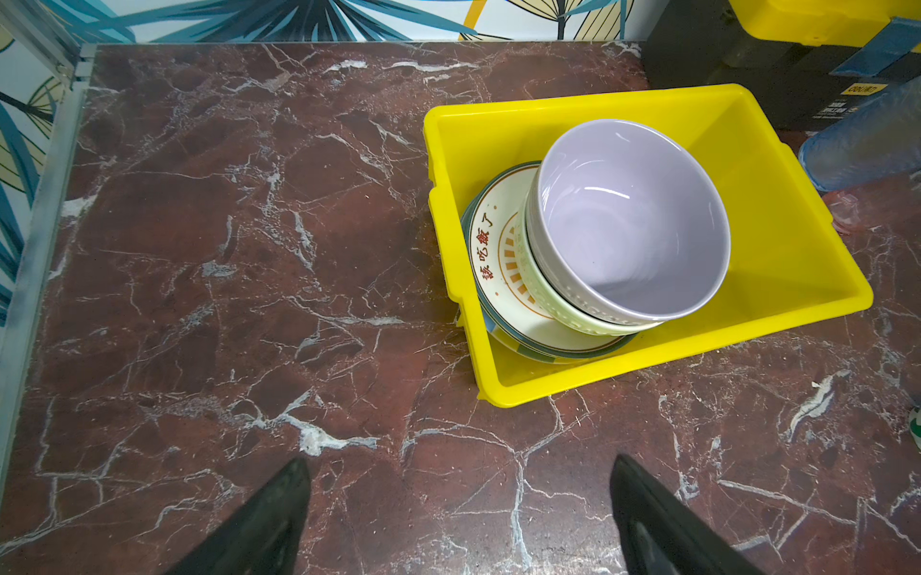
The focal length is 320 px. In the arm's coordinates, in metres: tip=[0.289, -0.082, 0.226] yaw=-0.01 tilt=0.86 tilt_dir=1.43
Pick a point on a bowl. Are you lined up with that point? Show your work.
Bowl: at (627, 234)
Spot straight below the gripper: (421, 440)
Error right in the image ≈ 0.178 m
Error up in the image ≈ 0.163 m
Image right, in the arm's axes = (cos(yaw), sin(yaw)) = (cos(-0.01), sin(-0.01)) = (1.000, -0.010)
Image up, in the arm's axes = (-sin(yaw), cos(yaw)) = (0.010, 1.000)
Move = error right · image right + error up · image up = 0.178 · (1.000, -0.010) + 0.163 · (0.010, 1.000) = (0.180, 0.161) m
Goal = tip + move = (0.289, -0.082) + (0.180, 0.161) = (0.469, 0.079) m
Distance to move = √(0.180² + 0.161²) = 0.241 m
Lined up (within 0.02 m)? 0.241 ≥ 0.02, so no
